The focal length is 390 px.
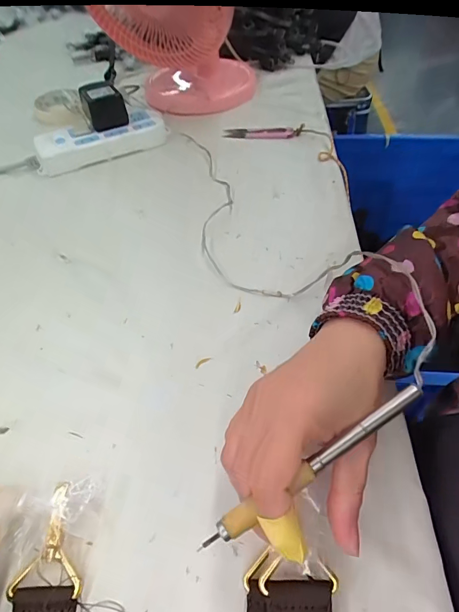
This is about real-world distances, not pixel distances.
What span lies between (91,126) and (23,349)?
36.2 centimetres

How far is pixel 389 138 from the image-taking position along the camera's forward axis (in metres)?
1.09

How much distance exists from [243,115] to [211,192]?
0.641ft

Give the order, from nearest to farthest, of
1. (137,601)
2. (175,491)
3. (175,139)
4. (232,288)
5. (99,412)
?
(137,601)
(175,491)
(99,412)
(232,288)
(175,139)

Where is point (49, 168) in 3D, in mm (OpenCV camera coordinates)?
(-244, -186, 528)

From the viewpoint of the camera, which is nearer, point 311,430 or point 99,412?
point 311,430

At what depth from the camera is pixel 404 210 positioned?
52.94 inches

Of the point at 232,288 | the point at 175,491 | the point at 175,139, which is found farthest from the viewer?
the point at 175,139

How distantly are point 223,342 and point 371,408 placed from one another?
158 mm

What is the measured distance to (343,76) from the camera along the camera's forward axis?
4.109 feet

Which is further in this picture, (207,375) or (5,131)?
(5,131)

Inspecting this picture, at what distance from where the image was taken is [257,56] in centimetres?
79.0

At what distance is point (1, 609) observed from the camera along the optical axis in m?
0.22

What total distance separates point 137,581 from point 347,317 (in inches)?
8.05

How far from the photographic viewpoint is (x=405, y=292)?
0.25m

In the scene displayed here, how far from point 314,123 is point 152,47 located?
0.913 ft

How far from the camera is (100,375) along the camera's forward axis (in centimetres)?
32.6

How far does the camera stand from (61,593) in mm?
227

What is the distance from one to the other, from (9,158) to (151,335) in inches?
16.16

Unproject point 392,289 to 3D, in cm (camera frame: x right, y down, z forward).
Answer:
(10.6, -1.1, 25.3)

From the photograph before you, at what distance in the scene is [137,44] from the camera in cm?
60.1

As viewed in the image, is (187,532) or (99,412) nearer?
(187,532)

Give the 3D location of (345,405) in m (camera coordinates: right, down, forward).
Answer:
(0.061, 0.052, 0.205)
